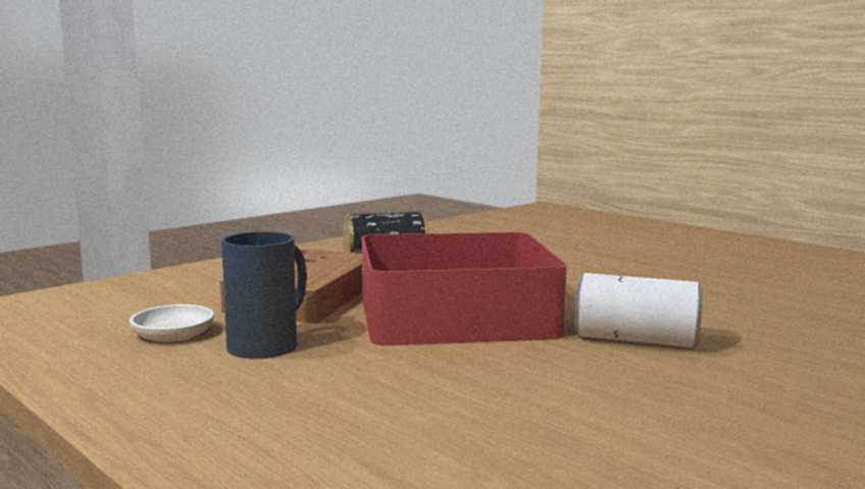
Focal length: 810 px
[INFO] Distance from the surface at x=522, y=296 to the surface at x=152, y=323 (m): 0.392
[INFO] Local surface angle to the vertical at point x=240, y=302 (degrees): 0
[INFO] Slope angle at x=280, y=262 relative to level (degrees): 90
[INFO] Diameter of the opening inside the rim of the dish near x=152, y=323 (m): 0.077
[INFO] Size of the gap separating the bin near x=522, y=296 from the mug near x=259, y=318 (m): 0.063
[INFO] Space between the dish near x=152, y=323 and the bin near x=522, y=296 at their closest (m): 0.161
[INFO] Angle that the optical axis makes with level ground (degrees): 13
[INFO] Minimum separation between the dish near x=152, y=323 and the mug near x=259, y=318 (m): 0.031
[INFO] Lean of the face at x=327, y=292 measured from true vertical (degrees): 0
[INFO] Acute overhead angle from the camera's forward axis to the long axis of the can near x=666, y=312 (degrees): 74
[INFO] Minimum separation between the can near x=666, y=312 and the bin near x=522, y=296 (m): 0.013
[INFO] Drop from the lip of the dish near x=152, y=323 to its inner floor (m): 0.014
